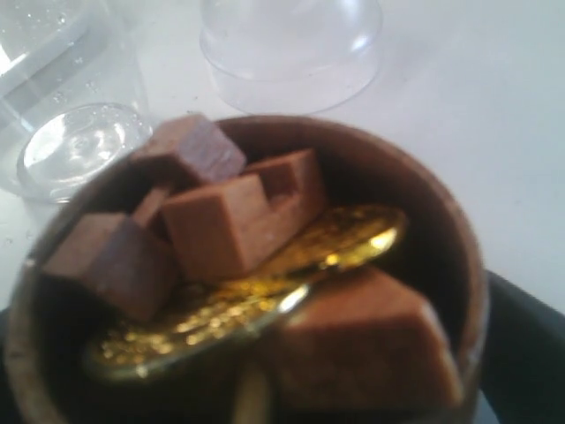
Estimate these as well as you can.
Which object lies further away from the lens, the point at 363,32 or the point at 518,392?
point at 363,32

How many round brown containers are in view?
There is one round brown container.

Of the two, the point at 176,18 and the point at 540,77, which one is farther back?
point at 176,18

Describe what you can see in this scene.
A round brown container holds several reddish-brown blocks and something shiny and gold. Behind it, clear plastic containers sit on a white surface. The picture is a bit blurry.

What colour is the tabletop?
The tabletop is white.

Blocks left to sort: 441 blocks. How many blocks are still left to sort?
There are 441 blocks left to sort.

Please report the distance between the lens and the spot at 291,49. Report lengths in m. Just the number.
0.188

